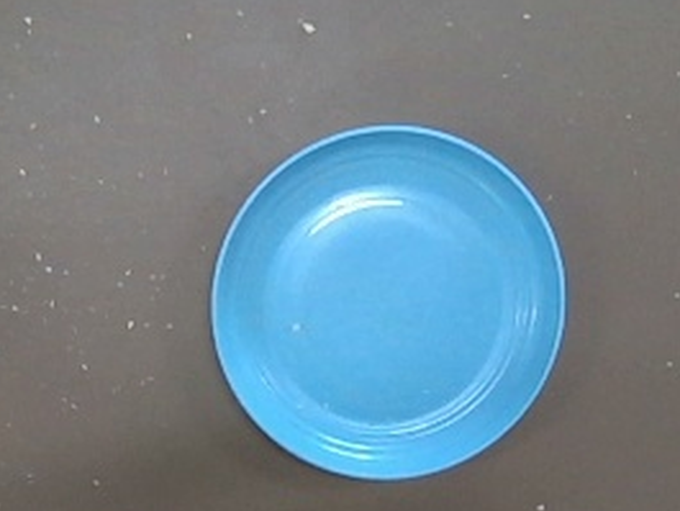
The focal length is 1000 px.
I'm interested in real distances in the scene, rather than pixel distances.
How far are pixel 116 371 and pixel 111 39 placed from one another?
186 millimetres

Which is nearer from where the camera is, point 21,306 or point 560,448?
point 21,306

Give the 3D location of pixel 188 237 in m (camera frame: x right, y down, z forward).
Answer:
(-0.087, -0.010, 0.571)

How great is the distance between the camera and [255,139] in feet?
1.882

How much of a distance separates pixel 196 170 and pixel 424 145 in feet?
0.419

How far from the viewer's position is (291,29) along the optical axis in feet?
1.884

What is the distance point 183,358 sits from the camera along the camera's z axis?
0.572m

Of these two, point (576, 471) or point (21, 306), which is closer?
point (21, 306)

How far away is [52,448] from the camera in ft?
1.851

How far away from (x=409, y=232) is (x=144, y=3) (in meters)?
0.194

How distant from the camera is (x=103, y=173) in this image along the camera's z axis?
0.564 m

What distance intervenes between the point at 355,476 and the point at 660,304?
0.207 m

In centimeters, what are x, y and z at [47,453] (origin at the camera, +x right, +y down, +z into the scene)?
(-17.2, 11.5, 56.4)

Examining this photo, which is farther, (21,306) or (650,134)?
(650,134)

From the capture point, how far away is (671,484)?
61.0 cm

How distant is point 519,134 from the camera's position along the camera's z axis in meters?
0.592

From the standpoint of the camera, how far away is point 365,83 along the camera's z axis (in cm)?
58.0

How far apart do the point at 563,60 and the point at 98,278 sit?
291 mm

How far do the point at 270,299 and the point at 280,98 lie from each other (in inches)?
4.42

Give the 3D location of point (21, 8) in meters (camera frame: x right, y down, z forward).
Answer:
(-0.176, -0.135, 0.555)

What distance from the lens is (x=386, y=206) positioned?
0.573 meters
